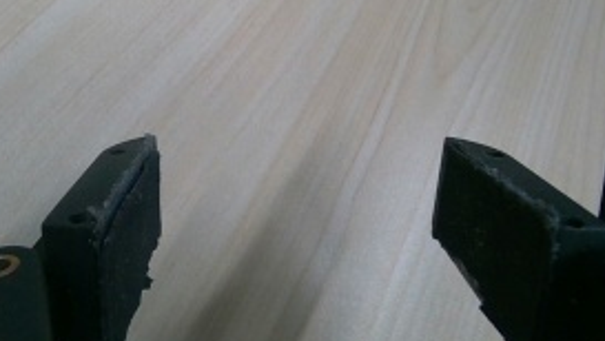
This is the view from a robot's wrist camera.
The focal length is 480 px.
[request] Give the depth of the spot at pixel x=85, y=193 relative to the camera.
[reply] The z-distance from the camera to the spot at pixel x=85, y=193 is 0.069 meters.
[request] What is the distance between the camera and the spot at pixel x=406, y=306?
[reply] The camera is separated from the spot at pixel x=406, y=306 by 0.142 meters.
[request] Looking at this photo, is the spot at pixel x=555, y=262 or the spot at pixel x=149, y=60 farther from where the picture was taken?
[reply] Measured from the camera, the farther of the spot at pixel x=555, y=262 and the spot at pixel x=149, y=60 is the spot at pixel x=149, y=60.
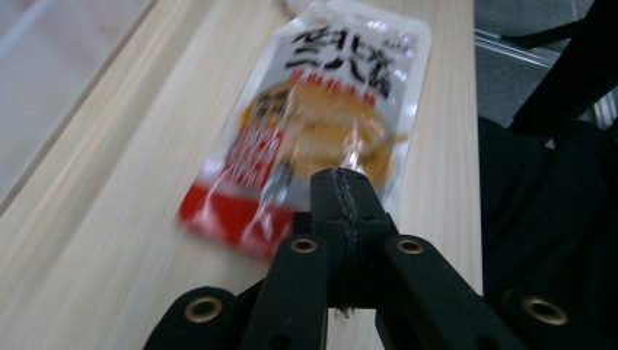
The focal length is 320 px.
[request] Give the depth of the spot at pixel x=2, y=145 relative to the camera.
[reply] The z-distance from the camera to the spot at pixel x=2, y=145 is 0.117 meters.
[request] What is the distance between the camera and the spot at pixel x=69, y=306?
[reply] The camera is separated from the spot at pixel x=69, y=306 by 0.119 meters.
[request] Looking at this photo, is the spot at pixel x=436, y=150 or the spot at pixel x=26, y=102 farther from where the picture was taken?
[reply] Measured from the camera, the farther of the spot at pixel x=436, y=150 and the spot at pixel x=26, y=102 is the spot at pixel x=436, y=150.
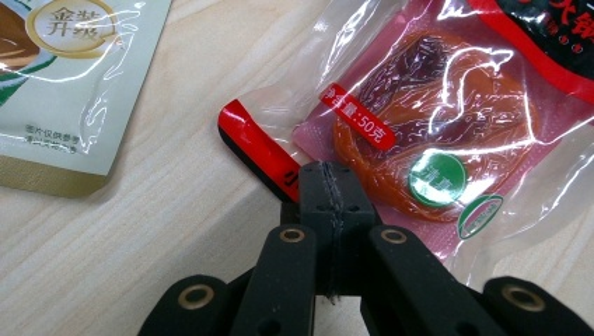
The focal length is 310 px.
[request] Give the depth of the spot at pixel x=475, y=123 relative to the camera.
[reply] The z-distance from the camera to the spot at pixel x=475, y=123 is 0.084 meters.
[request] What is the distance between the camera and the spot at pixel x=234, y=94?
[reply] The camera is separated from the spot at pixel x=234, y=94 by 0.125 meters.
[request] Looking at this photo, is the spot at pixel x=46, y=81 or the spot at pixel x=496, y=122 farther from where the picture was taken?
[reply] Measured from the camera, the farther of the spot at pixel x=46, y=81 and the spot at pixel x=496, y=122 is the spot at pixel x=46, y=81.
